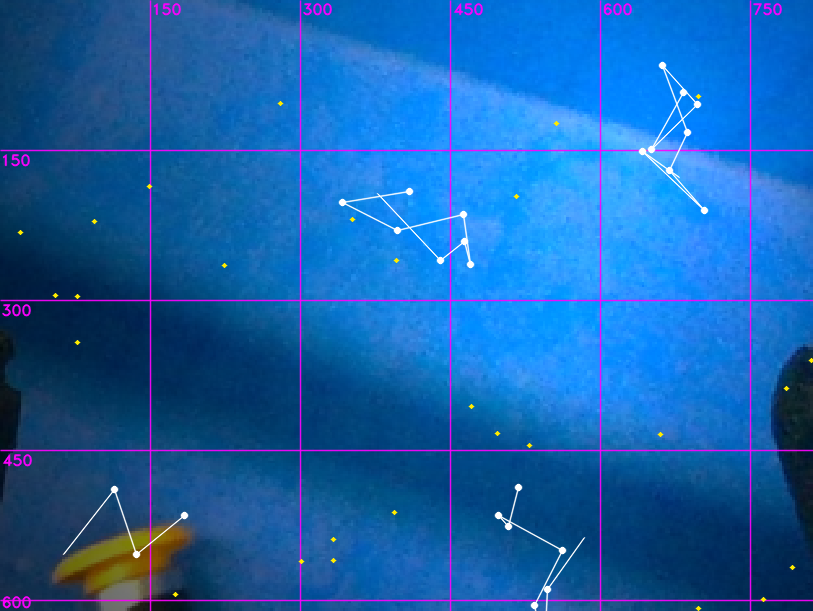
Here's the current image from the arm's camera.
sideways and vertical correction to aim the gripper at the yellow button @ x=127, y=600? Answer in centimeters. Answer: Left by 5.8 centimeters, down by 14.6 centimeters
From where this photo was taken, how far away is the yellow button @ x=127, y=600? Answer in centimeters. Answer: 24.4 centimeters
